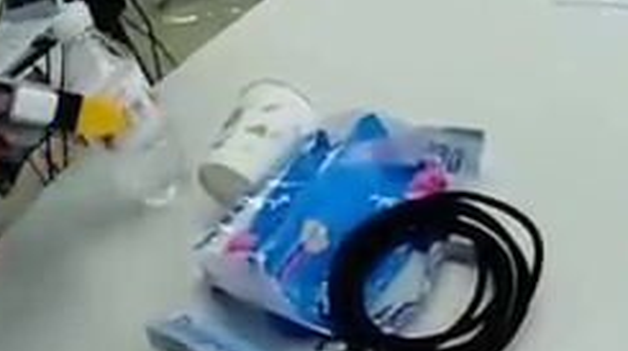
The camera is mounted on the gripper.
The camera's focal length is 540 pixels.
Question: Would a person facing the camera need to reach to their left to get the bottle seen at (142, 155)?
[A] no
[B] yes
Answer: A

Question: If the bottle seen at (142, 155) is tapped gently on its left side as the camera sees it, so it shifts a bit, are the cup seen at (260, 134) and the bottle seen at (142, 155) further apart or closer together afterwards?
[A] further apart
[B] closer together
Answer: B

